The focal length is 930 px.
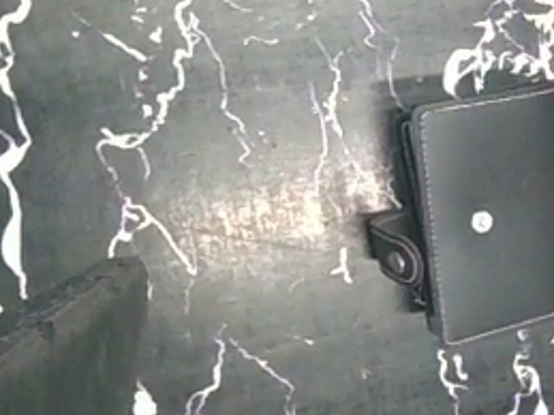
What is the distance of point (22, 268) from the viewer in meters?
0.38

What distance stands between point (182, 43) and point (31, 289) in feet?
0.37

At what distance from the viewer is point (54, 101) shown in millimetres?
369

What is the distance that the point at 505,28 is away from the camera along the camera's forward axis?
1.277 ft

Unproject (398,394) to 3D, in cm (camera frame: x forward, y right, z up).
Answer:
(42.0, 5.6, -8.5)

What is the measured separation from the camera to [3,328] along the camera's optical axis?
11.9 cm

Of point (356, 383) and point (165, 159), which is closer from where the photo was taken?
point (165, 159)

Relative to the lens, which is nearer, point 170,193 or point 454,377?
point 170,193

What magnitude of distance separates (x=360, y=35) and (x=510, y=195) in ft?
0.30

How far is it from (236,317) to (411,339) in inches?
3.13

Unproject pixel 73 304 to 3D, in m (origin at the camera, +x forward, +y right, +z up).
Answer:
(0.129, -0.026, -0.013)

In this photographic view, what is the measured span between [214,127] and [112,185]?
46mm

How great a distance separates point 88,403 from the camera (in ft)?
0.44

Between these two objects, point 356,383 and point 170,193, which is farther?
point 356,383

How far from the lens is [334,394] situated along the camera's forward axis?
41.5 centimetres

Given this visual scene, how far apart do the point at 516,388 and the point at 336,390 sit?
8.7cm

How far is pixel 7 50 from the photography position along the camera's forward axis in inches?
14.28

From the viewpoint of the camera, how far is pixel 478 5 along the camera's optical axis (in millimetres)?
385

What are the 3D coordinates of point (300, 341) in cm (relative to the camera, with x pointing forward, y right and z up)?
(40.7, 1.2, -5.8)

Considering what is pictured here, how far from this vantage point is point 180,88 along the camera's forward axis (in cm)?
37.5

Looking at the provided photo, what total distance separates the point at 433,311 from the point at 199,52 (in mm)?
143
